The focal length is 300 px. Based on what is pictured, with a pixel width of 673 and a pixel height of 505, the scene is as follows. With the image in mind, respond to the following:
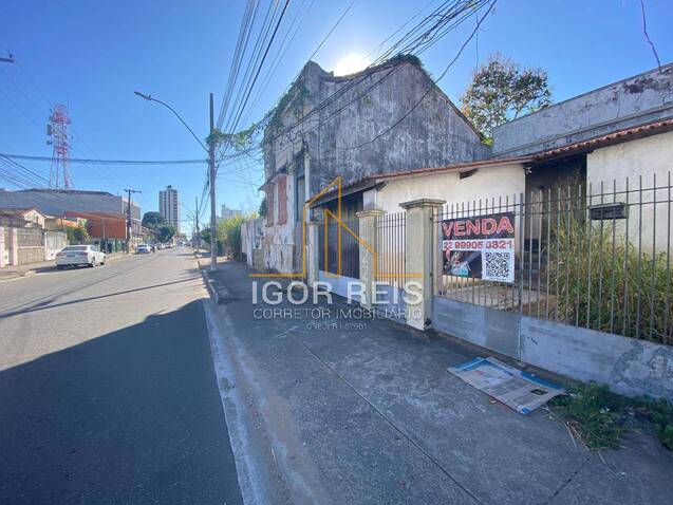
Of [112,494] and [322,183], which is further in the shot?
[322,183]

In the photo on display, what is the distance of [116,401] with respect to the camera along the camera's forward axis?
3182 millimetres

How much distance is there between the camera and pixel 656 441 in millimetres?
2464

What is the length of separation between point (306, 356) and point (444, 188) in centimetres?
537

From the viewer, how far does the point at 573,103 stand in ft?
33.9

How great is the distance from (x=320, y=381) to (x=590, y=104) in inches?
492

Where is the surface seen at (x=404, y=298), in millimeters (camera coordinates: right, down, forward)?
(1287, 874, 5642)

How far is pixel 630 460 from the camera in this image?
2278 mm

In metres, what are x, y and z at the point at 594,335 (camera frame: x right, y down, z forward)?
(2.74, 0.88, 3.15)

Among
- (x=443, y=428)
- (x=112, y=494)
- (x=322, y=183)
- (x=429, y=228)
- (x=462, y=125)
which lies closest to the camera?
(x=112, y=494)

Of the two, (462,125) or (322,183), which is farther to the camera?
(462,125)

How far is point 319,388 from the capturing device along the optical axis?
11.5 feet

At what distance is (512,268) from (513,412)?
186 centimetres

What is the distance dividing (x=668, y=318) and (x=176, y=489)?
4.54m

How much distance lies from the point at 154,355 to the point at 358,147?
9.03 m

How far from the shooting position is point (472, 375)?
366cm

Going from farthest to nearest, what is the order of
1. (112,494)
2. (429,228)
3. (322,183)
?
(322,183), (429,228), (112,494)

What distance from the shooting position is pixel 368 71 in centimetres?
1034

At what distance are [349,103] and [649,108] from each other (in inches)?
348

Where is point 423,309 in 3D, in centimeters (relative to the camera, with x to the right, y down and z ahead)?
(150, 98, 512)

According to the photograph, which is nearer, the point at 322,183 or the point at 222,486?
the point at 222,486

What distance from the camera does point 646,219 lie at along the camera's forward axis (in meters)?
5.52

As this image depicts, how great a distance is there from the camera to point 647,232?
542 cm
